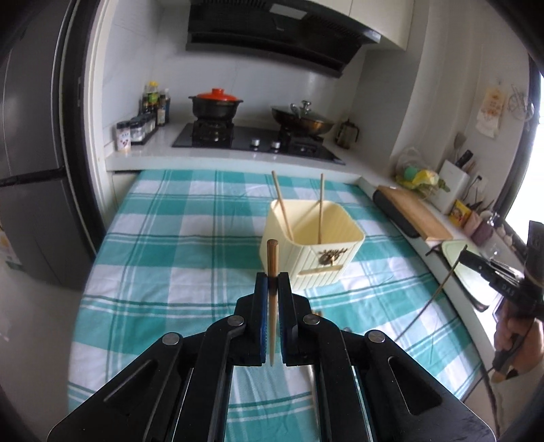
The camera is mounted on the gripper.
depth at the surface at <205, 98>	73cm
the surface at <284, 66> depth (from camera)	96cm
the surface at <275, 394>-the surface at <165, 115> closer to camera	the surface at <275, 394>
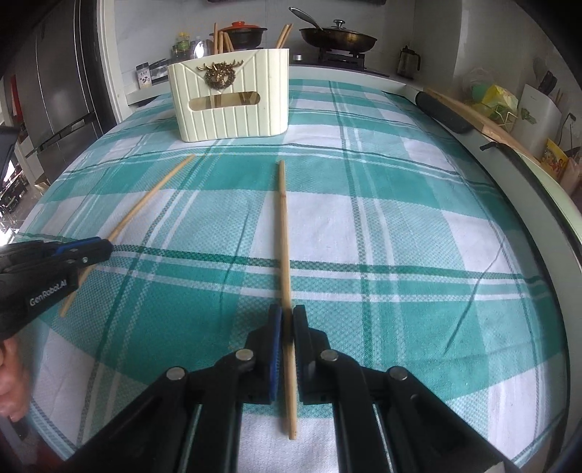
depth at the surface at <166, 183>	21cm
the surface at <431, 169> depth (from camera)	24cm
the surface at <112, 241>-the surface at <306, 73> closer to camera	the surface at <112, 241>
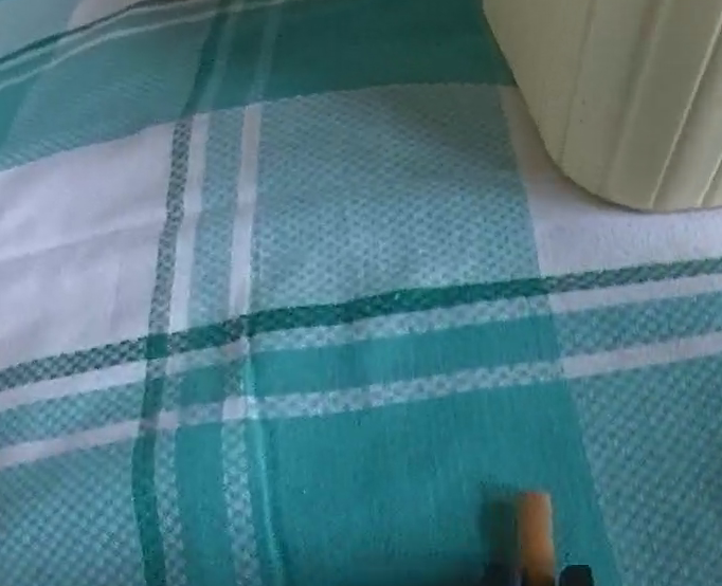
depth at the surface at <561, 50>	16cm
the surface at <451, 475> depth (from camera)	13cm
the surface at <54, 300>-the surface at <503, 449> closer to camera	the surface at <503, 449>
